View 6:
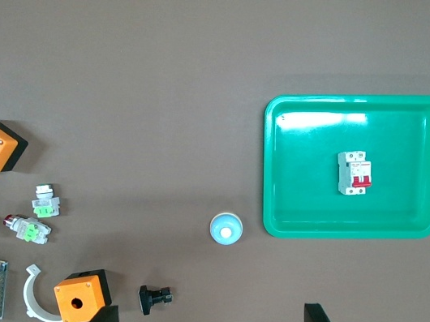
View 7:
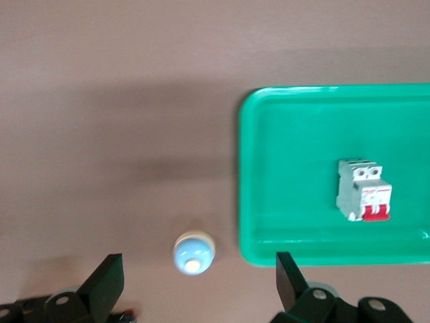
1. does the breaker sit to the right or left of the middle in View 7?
right
